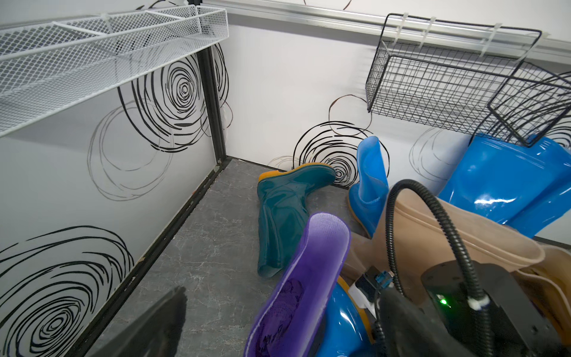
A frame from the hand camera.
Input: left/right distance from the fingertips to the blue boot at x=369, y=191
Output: Right: 145 millimetres
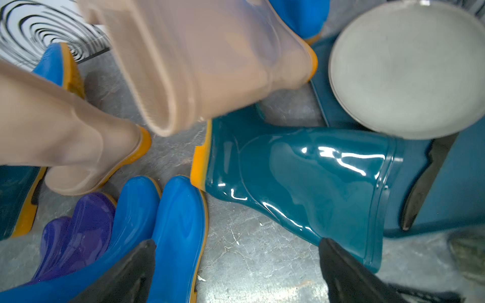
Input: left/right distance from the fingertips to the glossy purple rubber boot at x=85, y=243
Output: Left: 269 millimetres
